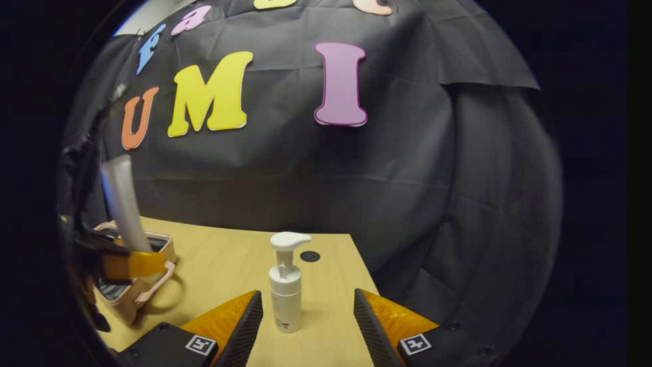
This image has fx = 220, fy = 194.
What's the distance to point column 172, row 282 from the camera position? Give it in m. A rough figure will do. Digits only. 0.31
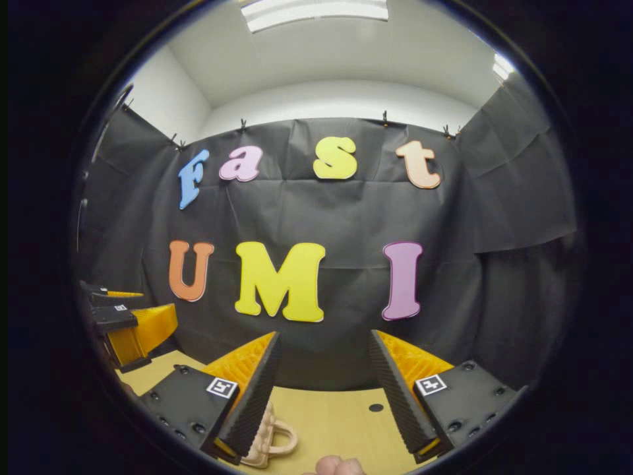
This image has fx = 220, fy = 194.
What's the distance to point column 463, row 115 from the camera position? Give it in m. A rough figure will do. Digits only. 1.03
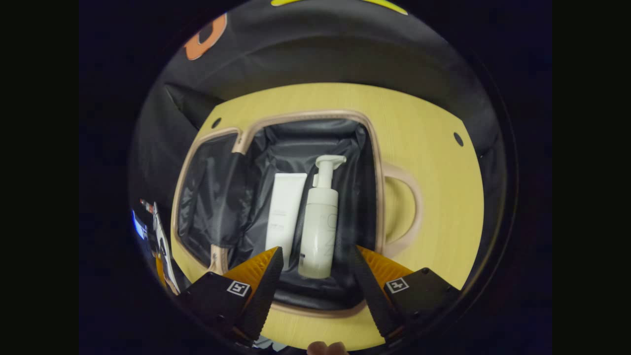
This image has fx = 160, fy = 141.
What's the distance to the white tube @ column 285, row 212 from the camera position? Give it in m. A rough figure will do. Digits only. 0.23
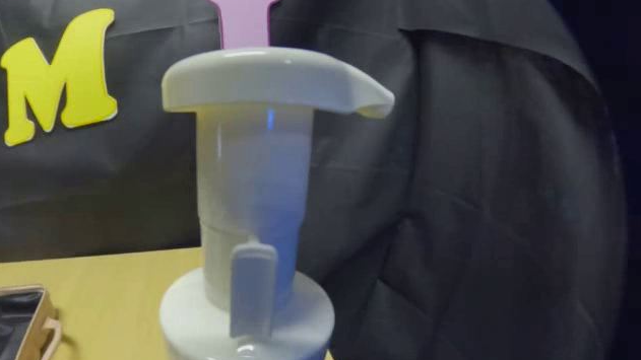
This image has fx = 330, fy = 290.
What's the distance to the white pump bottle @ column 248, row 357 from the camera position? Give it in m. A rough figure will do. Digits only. 0.06
